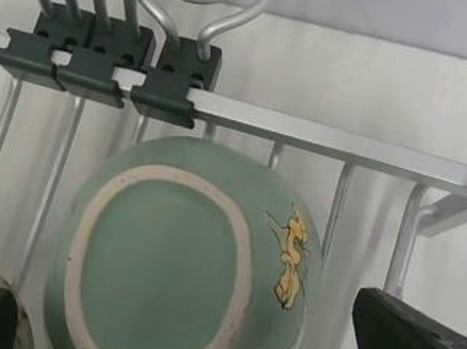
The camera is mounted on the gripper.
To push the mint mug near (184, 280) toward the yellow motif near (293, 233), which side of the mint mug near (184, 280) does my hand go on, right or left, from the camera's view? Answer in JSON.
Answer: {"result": "left"}
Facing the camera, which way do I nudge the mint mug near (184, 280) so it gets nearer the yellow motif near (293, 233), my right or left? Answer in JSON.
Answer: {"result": "left"}
